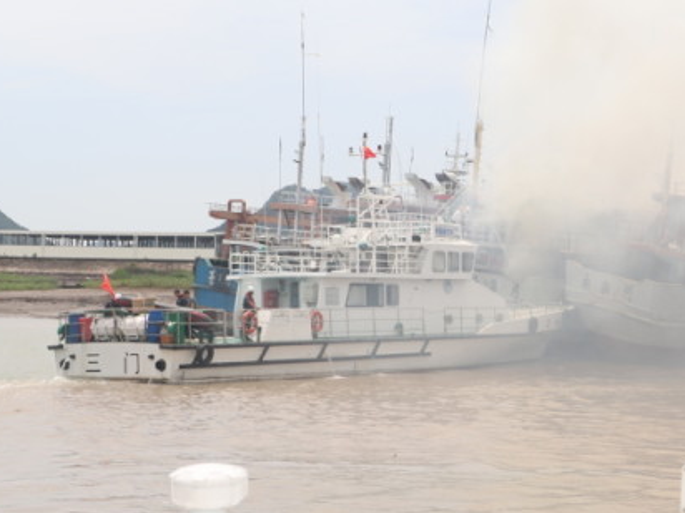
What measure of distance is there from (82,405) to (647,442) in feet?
34.8

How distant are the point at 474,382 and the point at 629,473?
1302 centimetres

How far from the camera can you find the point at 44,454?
1680 centimetres

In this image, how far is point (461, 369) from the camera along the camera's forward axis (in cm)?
3029

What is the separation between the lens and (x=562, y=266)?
41.6m

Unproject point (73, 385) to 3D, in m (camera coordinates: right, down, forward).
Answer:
(-5.70, 2.76, 26.63)

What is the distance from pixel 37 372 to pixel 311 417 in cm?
1195

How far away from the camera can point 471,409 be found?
22.5 m

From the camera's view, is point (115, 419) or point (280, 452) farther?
point (115, 419)

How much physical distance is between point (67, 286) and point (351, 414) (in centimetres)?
5605

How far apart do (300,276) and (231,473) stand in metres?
24.7

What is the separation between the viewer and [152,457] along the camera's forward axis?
16690mm

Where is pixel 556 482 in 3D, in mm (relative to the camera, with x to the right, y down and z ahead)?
(2510, 2656, 14078)

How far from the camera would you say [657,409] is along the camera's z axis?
76.4 ft

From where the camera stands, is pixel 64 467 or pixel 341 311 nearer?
pixel 64 467

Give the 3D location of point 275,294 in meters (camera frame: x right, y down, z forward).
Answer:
(-1.55, 0.89, 28.65)

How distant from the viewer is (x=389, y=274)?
29477mm

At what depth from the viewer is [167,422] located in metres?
20.5

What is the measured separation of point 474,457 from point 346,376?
38.8 feet

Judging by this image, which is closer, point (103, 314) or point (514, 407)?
point (514, 407)

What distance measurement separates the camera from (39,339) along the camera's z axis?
45.8 m

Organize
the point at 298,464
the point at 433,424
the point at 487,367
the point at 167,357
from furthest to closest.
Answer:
the point at 487,367, the point at 167,357, the point at 433,424, the point at 298,464

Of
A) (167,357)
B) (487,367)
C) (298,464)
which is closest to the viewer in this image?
(298,464)
